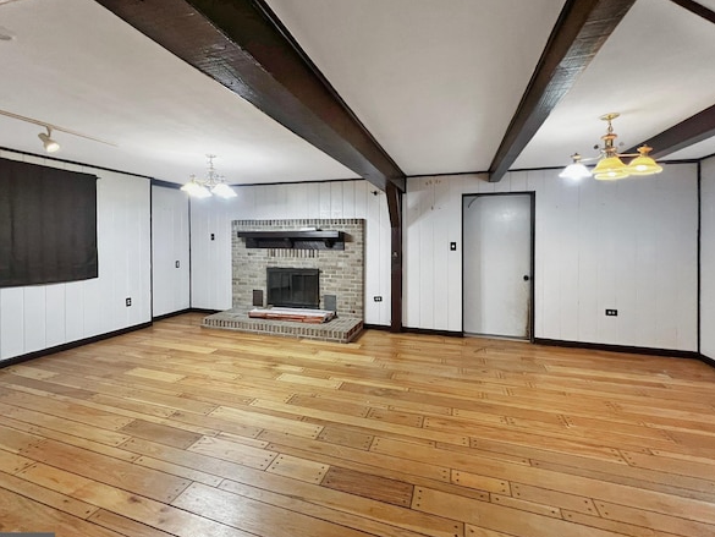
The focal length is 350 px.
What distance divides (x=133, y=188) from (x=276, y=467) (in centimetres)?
489

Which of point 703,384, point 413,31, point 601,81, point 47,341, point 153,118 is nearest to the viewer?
point 413,31

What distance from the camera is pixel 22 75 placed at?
6.52 feet

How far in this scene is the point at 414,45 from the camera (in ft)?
5.50

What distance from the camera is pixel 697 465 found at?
2.18 m

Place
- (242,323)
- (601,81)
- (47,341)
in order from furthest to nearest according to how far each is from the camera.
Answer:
(242,323) > (47,341) > (601,81)

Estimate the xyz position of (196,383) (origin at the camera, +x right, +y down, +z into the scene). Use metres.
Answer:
(-1.58, 1.13, 3.36)

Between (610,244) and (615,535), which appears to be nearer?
(615,535)

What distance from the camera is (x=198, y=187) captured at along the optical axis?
4.02 m

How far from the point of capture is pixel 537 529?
1683 mm

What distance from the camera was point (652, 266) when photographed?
4.31 meters

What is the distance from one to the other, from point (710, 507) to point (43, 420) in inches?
171

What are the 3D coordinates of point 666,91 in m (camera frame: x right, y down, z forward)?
(1.92, -1.10, 2.21)

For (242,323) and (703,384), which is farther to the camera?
(242,323)

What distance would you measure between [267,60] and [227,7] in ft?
0.85

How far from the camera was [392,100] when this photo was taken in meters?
2.32

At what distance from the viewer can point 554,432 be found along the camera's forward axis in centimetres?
254

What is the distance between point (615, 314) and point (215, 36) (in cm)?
516

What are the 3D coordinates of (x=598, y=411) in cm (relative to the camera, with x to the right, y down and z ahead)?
(196, 117, 286)

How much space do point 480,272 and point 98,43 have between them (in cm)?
478

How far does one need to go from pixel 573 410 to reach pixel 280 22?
11.0ft

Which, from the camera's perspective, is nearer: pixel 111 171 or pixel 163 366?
pixel 163 366

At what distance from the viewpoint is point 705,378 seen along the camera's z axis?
359 cm
